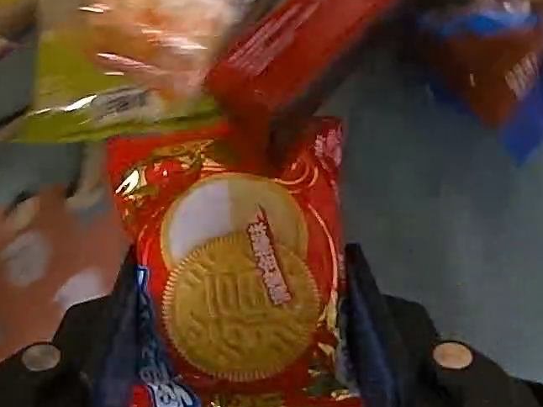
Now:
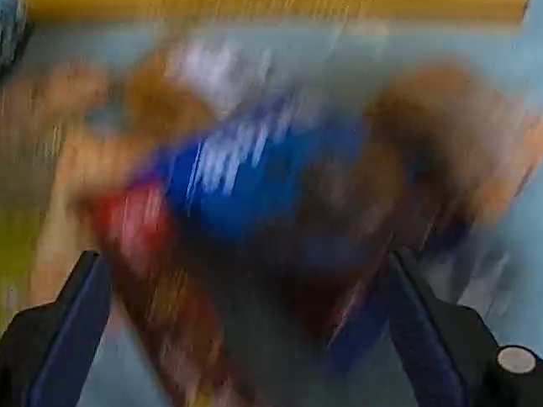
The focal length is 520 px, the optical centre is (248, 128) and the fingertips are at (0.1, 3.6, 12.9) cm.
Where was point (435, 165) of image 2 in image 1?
out of view
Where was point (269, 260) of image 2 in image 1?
[423, 28]
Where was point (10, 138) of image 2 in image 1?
out of view
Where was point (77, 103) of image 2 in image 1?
out of view
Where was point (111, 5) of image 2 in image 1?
out of view
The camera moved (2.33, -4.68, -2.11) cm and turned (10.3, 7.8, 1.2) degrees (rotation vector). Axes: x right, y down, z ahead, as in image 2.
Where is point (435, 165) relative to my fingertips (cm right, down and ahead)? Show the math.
Same point in image 1: out of view, so can't triangulate
Depth by eye ≈ 19.3 cm
Right of the camera ≈ 7.3 cm
Down from the camera ≈ 1.4 cm
Offset = (right, down, depth) − fingertips = (7.3, 1.4, 19.3) − (0.1, 3.6, 12.9) = (7.2, -2.2, 6.4) cm
Would the fingertips close on that exact spot? no
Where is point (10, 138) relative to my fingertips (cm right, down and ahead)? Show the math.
Same point in image 1: out of view, so can't triangulate
Depth by eye ≈ 25.9 cm
Right of the camera ≈ -12.8 cm
Down from the camera ≈ 0.5 cm
Offset = (right, down, depth) − fingertips = (-12.8, 0.5, 25.9) − (0.1, 3.6, 12.9) = (-12.9, -3.1, 13.0) cm
Would the fingertips close on that exact spot? no
